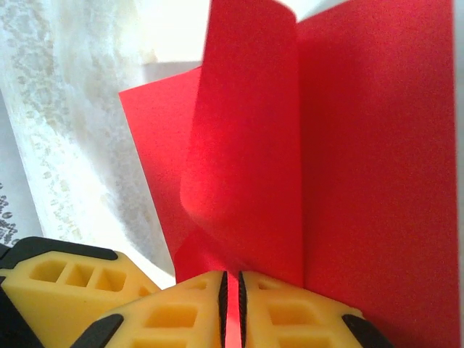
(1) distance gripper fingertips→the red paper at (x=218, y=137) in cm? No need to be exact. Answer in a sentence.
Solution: That's about 5cm.
